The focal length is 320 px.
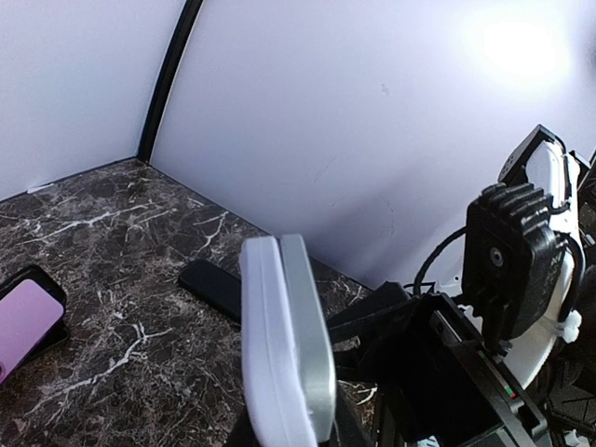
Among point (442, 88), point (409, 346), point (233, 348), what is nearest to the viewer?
point (409, 346)

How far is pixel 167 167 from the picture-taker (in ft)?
2.71

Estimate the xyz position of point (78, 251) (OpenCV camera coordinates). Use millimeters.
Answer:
(-330, 42, 421)

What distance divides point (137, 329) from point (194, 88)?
59.6cm

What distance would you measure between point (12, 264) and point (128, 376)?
0.800 ft

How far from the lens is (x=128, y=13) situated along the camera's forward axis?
0.49m

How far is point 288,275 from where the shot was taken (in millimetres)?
84

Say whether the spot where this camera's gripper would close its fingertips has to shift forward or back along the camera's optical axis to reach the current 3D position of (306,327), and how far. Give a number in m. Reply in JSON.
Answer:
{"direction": "back", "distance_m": 0.025}

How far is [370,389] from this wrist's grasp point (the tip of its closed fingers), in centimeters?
39.9

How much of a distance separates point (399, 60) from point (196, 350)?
0.63m

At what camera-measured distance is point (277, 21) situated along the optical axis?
610mm

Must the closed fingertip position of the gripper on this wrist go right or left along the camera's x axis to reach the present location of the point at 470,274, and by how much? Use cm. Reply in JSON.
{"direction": "right", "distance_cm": 7.1}

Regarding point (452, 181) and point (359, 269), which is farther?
point (359, 269)

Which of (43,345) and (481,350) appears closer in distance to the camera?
(481,350)

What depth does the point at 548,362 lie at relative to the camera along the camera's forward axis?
13.0cm

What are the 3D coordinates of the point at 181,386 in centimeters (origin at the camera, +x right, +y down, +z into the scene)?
(-13.0, 19.0, 33.1)

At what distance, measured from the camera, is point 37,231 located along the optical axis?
0.41m

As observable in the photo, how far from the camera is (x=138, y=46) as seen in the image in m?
0.58

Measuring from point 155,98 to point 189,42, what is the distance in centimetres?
16.9

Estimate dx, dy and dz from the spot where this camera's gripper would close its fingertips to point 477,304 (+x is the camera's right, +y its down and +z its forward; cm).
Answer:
(7.4, -2.1, 2.1)

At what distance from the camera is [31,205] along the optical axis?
0.44 metres

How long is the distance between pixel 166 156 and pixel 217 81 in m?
0.26

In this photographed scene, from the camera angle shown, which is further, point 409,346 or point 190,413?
point 190,413

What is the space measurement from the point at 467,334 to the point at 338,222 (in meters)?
0.59

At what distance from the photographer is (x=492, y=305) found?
10.3cm

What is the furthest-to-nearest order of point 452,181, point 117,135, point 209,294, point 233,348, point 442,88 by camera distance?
point 117,135, point 452,181, point 442,88, point 209,294, point 233,348

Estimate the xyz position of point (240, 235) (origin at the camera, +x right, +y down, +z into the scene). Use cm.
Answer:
(-10.4, 2.1, 66.2)
